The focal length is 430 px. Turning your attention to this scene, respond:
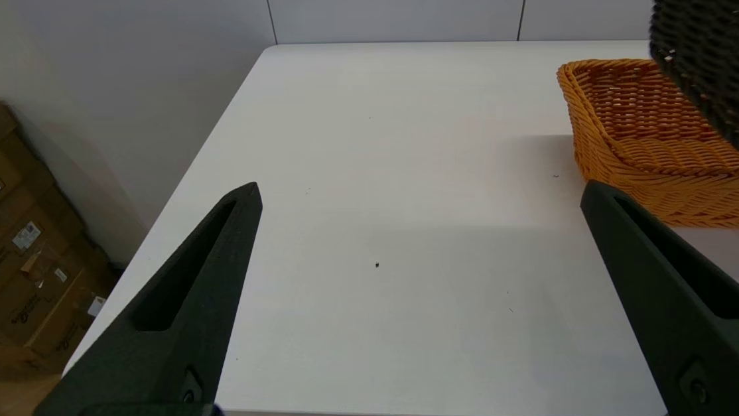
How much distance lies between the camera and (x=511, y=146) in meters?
0.478

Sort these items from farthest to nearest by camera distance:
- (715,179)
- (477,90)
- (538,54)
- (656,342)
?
(538,54) > (477,90) > (715,179) > (656,342)

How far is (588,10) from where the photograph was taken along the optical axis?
64.3 centimetres

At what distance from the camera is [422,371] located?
29.6 cm

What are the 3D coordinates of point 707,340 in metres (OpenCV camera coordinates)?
(0.059, 0.023, 0.070)

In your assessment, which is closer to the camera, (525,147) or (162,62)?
(525,147)

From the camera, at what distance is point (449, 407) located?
0.908 ft

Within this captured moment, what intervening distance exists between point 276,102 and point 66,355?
2.869 ft

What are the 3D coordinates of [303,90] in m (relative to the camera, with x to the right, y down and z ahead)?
(-0.089, -0.160, 0.593)

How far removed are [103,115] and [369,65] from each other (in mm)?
543

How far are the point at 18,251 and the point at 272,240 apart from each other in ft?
2.627

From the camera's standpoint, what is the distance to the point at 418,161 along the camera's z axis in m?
0.466

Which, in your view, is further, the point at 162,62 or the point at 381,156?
the point at 162,62

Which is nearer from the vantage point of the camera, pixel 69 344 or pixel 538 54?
pixel 538 54

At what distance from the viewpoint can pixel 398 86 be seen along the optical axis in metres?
0.590

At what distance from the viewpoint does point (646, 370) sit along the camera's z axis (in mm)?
283

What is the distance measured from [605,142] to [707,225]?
5.65 inches

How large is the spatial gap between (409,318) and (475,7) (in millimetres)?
527

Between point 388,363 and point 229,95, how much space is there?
0.634m

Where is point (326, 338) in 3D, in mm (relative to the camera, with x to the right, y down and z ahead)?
(-31, 97, 320)

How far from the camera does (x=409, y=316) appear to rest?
328 millimetres

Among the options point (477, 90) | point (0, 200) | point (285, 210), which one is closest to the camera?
point (285, 210)

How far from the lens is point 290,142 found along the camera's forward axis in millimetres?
506
